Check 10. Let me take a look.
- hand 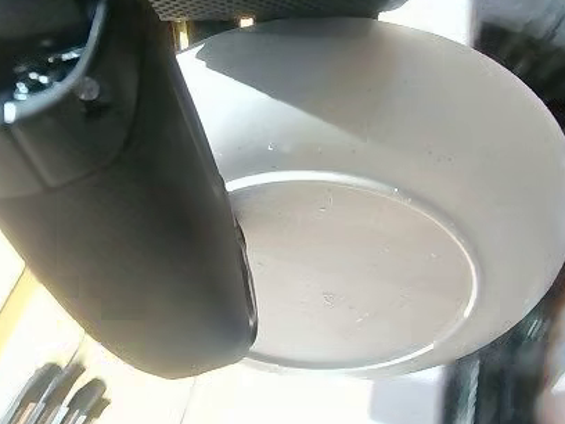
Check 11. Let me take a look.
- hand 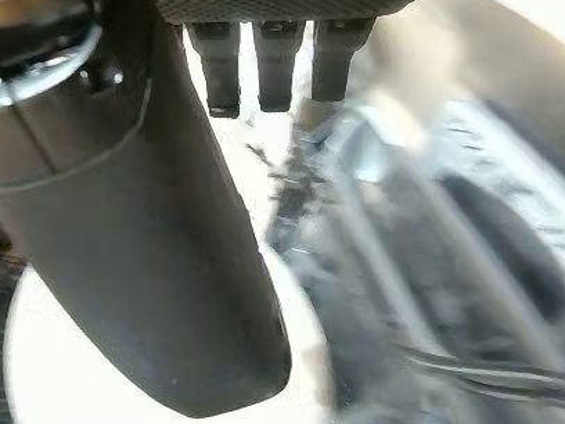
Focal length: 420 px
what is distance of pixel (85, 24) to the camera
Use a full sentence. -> Measured from the camera, pixel (85, 24) is 4.7 centimetres away.
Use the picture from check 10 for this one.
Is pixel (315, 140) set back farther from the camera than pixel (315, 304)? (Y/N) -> N.
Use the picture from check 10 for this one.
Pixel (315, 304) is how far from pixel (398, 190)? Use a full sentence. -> The 3D distance between pixel (398, 190) and pixel (315, 304) comes to 5.2 centimetres.
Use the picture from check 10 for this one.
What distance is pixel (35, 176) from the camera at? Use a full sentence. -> Seen from the camera, pixel (35, 176) lies at a depth of 5.7 centimetres.
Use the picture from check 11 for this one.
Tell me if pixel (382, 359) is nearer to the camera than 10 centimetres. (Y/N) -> N.
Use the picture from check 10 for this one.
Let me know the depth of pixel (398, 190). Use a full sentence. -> Pixel (398, 190) sits 11.6 centimetres from the camera.
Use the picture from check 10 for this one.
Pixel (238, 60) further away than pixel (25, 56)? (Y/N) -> Y.
